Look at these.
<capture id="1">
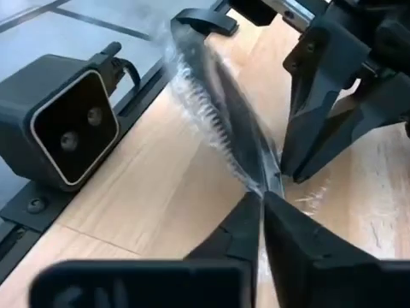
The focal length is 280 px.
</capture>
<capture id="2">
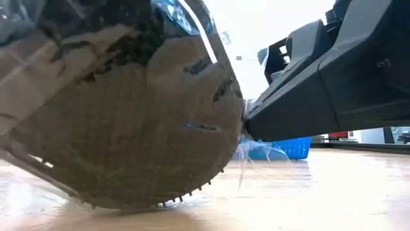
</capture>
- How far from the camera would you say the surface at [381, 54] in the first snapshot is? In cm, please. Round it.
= 14
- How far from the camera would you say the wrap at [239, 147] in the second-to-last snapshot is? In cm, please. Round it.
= 13
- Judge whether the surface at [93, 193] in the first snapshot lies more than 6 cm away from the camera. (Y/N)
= Y
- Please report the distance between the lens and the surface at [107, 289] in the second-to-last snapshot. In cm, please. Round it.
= 4
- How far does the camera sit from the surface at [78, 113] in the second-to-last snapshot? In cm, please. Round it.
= 13
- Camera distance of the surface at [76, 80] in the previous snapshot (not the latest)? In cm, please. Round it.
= 12
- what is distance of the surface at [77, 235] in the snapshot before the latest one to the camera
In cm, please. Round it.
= 13
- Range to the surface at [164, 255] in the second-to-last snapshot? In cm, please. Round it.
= 13
